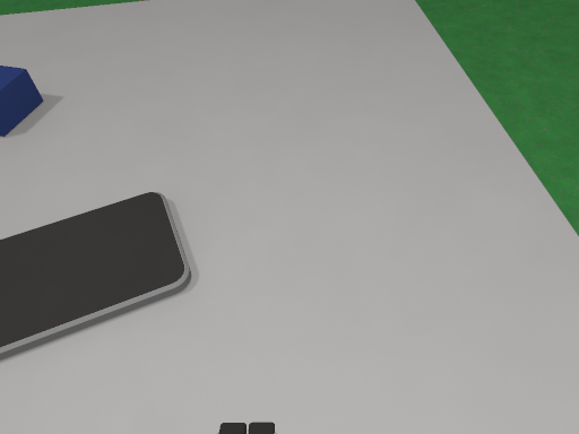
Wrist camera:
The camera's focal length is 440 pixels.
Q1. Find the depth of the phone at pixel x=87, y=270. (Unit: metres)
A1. about 0.226 m

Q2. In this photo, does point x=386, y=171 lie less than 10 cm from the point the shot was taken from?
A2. no

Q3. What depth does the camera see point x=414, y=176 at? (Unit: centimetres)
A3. about 26.9 cm

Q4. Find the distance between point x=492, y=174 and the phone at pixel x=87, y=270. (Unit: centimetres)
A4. about 23.6 cm

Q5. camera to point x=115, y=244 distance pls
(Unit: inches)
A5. about 9.3 in

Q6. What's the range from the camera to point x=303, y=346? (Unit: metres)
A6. about 0.202 m

